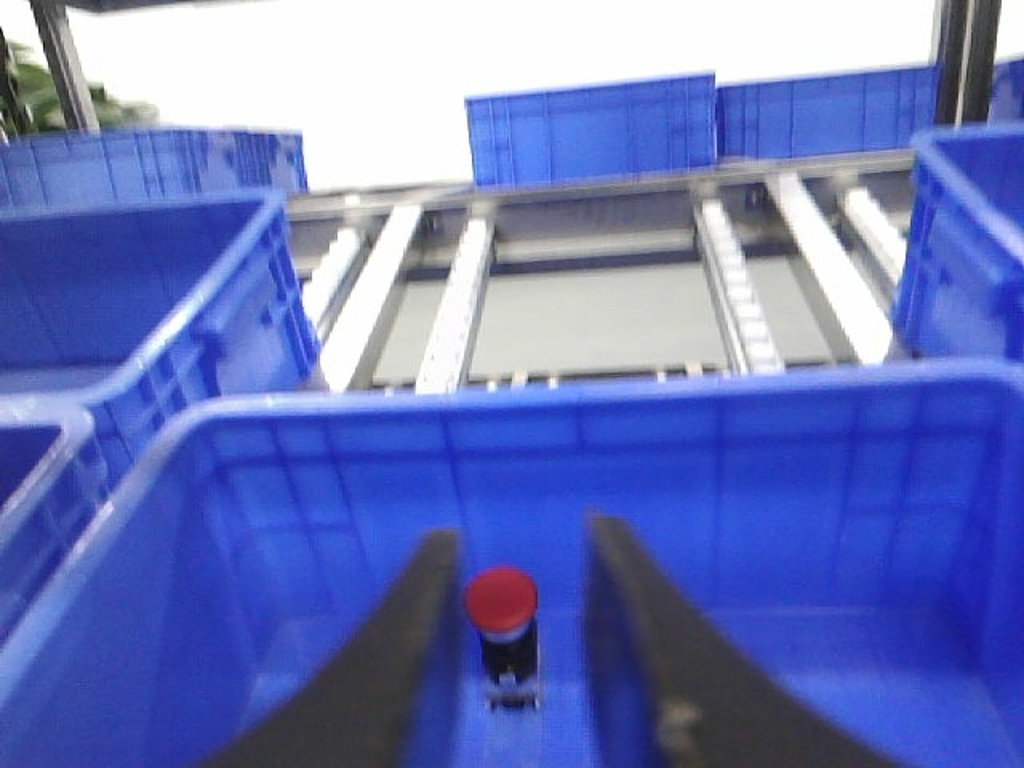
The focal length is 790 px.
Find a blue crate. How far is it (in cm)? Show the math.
Position in the image: (631, 128)
Edge pixels: (471, 145), (712, 121)
Apparent size = √((712 - 471)² + (145 - 121)²) = 242 px
True size ≈ 42.4 cm
Distance from the camera = focal length · true size / apparent size = 790 · 42.4 / 242 = 138.4 cm
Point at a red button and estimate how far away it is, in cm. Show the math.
Position in the image: (503, 592)
Edge pixels: (488, 572), (516, 628)
Apparent size = √((516 - 488)² + (628 - 572)²) = 63 px
True size ≈ 3.3 cm
Distance from the camera = focal length · true size / apparent size = 790 · 3.3 / 63 = 41.4 cm
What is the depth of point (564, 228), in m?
1.070
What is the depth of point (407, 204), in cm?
108.3
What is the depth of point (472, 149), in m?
1.417
